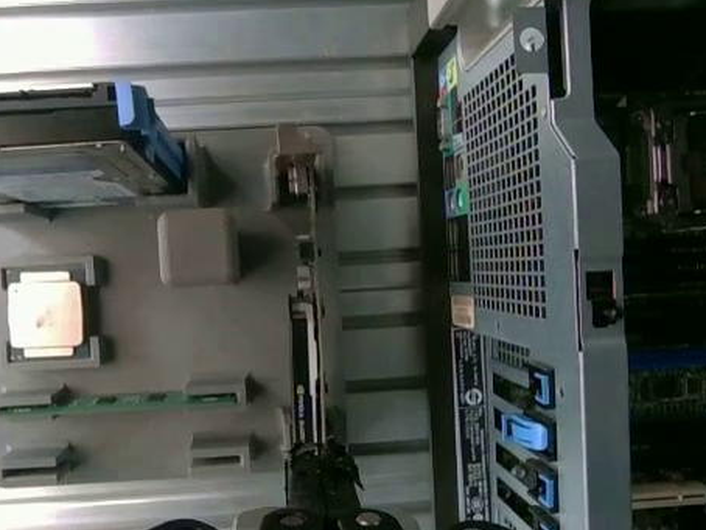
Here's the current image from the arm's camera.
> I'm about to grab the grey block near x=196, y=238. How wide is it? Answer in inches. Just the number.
1.2
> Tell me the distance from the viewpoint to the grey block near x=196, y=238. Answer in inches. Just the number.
9.1
